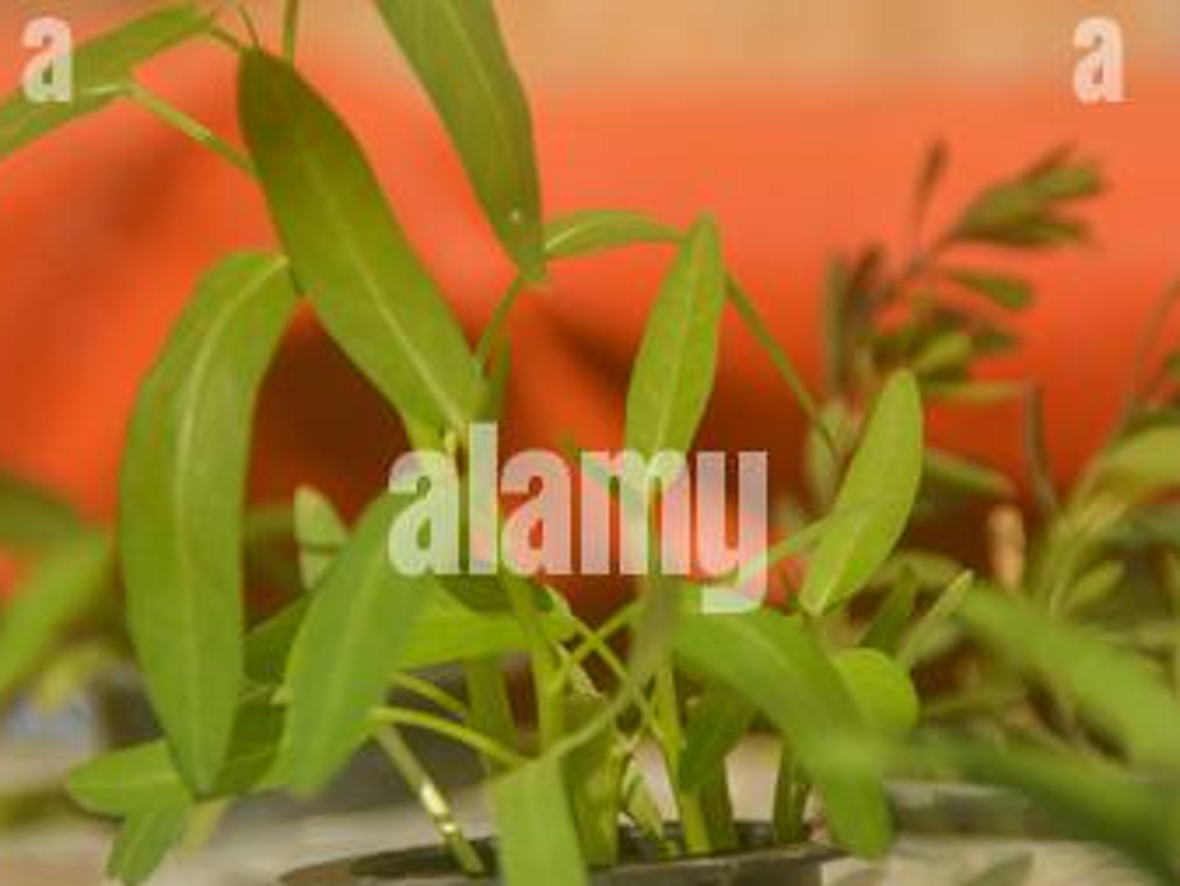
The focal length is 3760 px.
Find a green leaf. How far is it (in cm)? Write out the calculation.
Position in the image: (197, 502)
Endpoints: (190, 782), (232, 257)
Size in pixels = sqrt((232 - 190)**2 + (782 - 257)**2) = 527 px
True size ~ 5.4 cm
Distance = focal length * true size / size in pixels = 3760 * 5.4 / 527 = 38.5 cm
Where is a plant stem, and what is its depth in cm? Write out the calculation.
Position in the image: (674, 765)
Endpoints: (660, 670), (702, 852)
Size in pixels = sqrt((702 - 660)**2 + (852 - 670)**2) = 187 px
True size ~ 2.1 cm
Distance = focal length * true size / size in pixels = 3760 * 2.1 / 187 = 42.2 cm
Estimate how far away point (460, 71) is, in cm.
37.6
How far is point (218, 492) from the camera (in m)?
0.384
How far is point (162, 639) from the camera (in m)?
0.378
